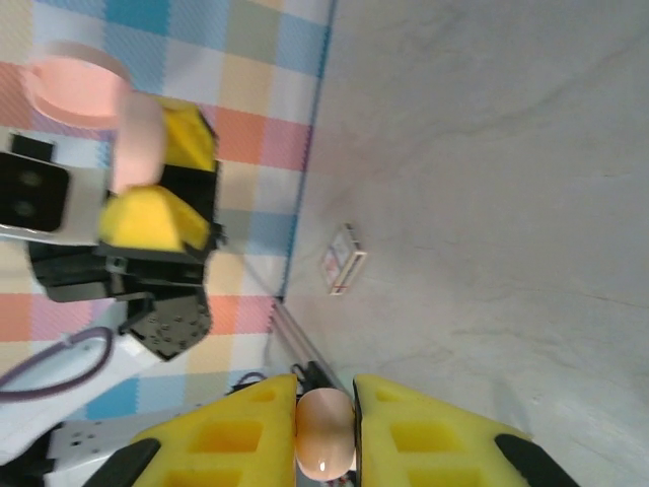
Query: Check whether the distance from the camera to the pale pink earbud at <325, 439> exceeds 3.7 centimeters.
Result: Yes.
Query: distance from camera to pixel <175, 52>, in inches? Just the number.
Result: 24.8
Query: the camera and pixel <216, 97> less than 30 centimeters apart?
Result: No.
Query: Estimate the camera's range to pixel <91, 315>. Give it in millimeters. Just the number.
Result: 698
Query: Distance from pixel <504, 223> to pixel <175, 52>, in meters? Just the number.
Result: 0.565
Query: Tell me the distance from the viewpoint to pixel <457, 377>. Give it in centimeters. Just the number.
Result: 36.6
